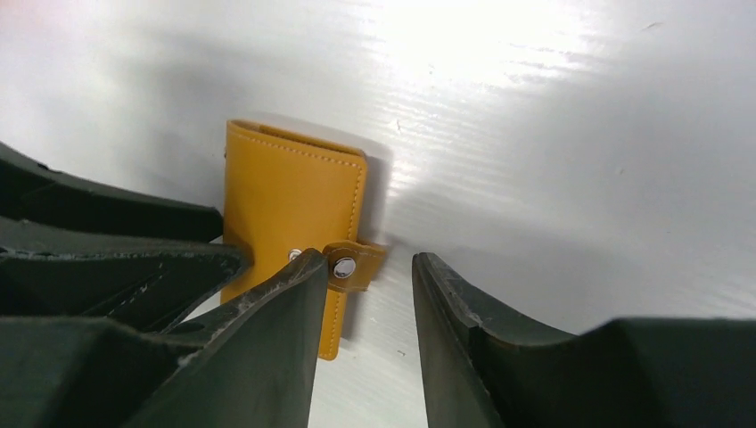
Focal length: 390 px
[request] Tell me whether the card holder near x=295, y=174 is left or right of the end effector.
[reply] left
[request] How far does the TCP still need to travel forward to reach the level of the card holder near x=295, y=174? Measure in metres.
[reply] 0.038
